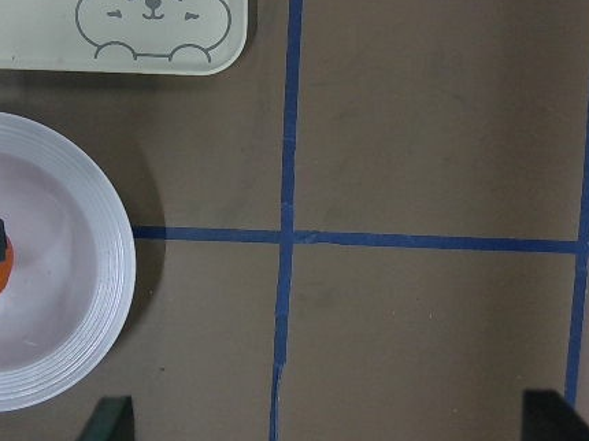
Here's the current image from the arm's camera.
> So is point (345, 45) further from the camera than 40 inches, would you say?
no
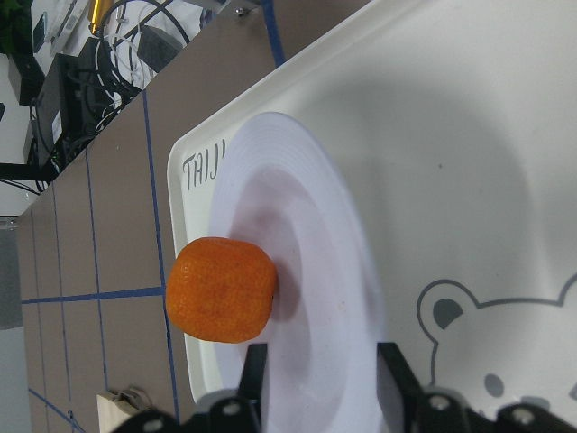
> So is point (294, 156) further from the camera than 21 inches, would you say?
no
